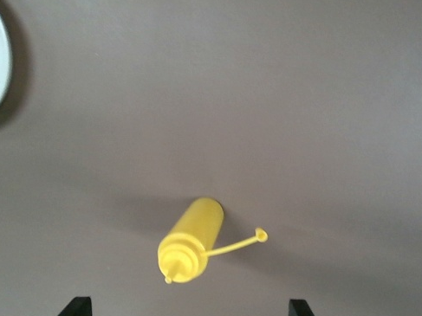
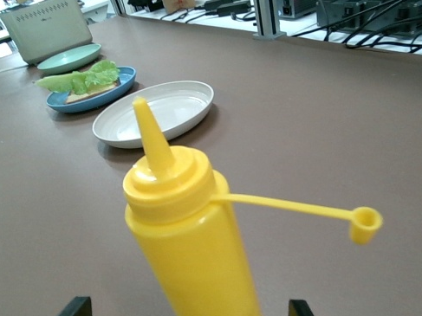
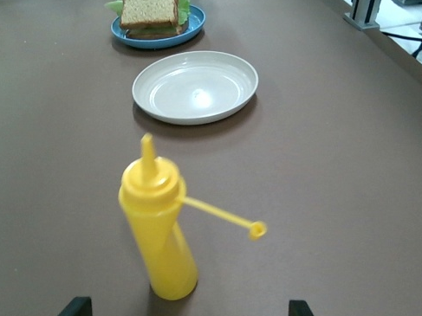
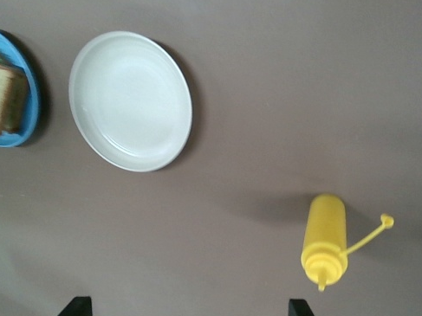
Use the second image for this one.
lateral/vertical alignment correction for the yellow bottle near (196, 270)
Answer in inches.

It needs 0.1 inches to the right and 1.0 inches up.

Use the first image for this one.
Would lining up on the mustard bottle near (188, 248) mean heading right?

Nope.

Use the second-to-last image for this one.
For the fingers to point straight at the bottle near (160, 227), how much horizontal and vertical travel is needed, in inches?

1.0 inches to the left and 0.9 inches up, roughly.

